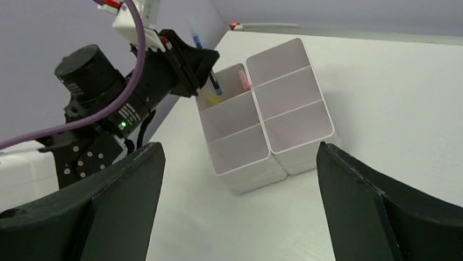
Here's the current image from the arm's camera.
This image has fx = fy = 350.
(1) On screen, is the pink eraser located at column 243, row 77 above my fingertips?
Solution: Yes.
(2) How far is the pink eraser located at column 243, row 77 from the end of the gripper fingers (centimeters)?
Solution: 37.6 centimeters.
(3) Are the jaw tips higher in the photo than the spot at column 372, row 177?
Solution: Yes.
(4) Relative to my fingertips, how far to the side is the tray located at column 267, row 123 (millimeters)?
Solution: Right by 42 millimeters.
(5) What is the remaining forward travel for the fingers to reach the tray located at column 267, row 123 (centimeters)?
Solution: 23.1 centimeters.
